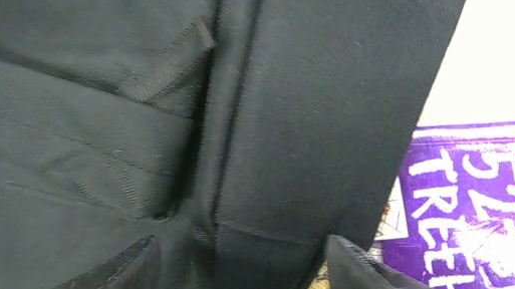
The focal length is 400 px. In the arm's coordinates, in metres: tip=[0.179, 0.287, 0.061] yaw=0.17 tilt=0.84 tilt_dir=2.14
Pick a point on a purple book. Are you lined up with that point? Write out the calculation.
Purple book: pixel (481, 186)
Spot straight below the gripper: (243, 245)
Offset right in the picture ≈ 0.081 m
Offset up in the picture ≈ 0.024 m
Picture right, in the arm's axes = (cos(yaw), sin(yaw)) = (cos(0.17), sin(0.17)) = (0.986, 0.169)
Picture up, in the arm's axes = (-sin(yaw), cos(yaw)) = (-0.169, 0.986)
Move = offset right * picture right + offset up * picture up = 0.081 * (0.986, 0.169) + 0.024 * (-0.169, 0.986) = (0.076, 0.037) m
Target = tip + move = (0.179, 0.287) + (0.076, 0.037) = (0.255, 0.324) m
Length of the move = sqrt(0.076^2 + 0.037^2) = 0.085 m
Lined up (within 0.02 m)? 0.085 >= 0.02, so no
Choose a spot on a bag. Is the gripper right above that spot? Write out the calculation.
Bag: pixel (202, 113)
Spot straight below the gripper: (243, 245)
Offset right in the picture ≈ -0.015 m
Offset up in the picture ≈ 0.049 m
Picture right, in the arm's axes = (cos(yaw), sin(yaw)) = (cos(0.17), sin(0.17)) = (0.986, 0.169)
Picture up, in the arm's axes = (-sin(yaw), cos(yaw)) = (-0.169, 0.986)
Move = offset right * picture right + offset up * picture up = -0.015 * (0.986, 0.169) + 0.049 * (-0.169, 0.986) = (-0.023, 0.046) m
Target = tip + move = (0.179, 0.287) + (-0.023, 0.046) = (0.156, 0.333) m
Length of the move = sqrt((-0.023)^2 + 0.046^2) = 0.051 m
Lined up (within 0.02 m)? 0.051 >= 0.02, so no
